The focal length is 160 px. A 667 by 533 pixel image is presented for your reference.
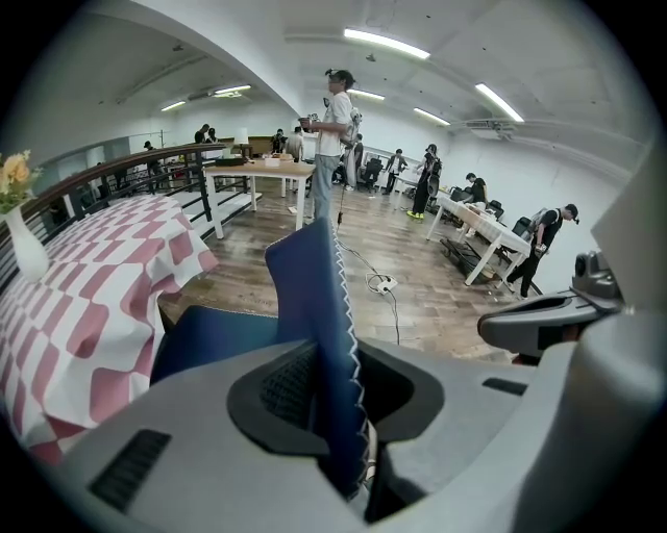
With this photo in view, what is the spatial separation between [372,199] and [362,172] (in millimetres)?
1428

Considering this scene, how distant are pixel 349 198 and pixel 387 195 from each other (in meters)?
1.91

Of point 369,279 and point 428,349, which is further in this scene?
point 369,279

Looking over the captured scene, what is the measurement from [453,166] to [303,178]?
259.16 inches

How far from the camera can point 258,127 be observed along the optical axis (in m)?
3.94

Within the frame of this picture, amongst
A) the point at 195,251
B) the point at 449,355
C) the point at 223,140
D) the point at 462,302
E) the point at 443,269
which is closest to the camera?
the point at 195,251

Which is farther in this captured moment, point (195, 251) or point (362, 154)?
point (362, 154)

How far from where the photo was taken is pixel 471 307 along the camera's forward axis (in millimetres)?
1297

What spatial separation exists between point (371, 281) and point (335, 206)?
200.0cm

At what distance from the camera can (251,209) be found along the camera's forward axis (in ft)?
7.29

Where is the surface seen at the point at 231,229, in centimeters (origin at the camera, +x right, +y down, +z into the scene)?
(-121.3, -42.1, 170.2)

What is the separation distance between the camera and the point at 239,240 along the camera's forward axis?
153.2 centimetres

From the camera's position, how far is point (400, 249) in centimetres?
196.7

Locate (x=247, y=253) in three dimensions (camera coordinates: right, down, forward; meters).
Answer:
(-0.806, -0.102, 1.398)

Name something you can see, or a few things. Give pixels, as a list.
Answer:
- backrest (314, 302)

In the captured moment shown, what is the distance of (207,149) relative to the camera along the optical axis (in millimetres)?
1257

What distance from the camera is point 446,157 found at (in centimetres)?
467.3

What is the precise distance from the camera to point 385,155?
15.605 feet
